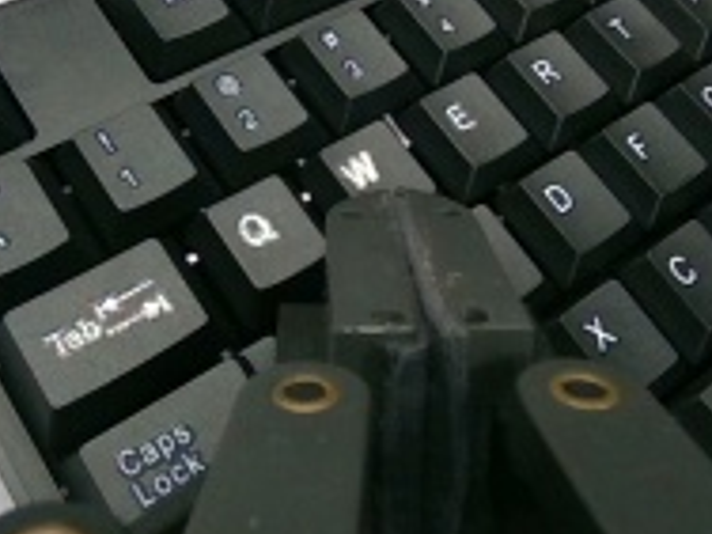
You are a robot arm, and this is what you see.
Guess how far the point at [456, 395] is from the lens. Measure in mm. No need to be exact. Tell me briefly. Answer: Roughly 76 millimeters from the viewpoint.
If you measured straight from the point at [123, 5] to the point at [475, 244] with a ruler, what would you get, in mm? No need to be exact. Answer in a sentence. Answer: They're about 71 millimeters apart.
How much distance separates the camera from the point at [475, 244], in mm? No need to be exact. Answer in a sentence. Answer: I'd say 88 millimeters.
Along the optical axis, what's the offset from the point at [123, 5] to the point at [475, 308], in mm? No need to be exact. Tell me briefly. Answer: Close to -46 millimeters.
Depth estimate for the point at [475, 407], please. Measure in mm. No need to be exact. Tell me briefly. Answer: 76 millimeters or so.
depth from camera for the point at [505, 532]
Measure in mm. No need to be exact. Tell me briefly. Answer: Around 75 millimeters.
